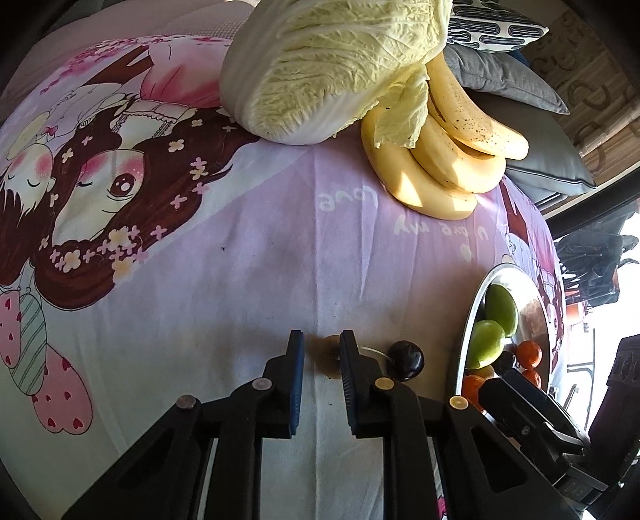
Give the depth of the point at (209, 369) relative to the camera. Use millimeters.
119 millimeters
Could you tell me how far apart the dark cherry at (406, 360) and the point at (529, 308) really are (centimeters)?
22.4 centimeters
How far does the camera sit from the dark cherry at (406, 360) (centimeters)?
14.6 centimeters
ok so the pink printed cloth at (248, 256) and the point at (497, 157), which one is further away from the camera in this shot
the point at (497, 157)
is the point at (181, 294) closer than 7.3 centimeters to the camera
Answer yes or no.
no
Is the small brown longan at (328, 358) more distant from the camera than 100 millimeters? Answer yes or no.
yes
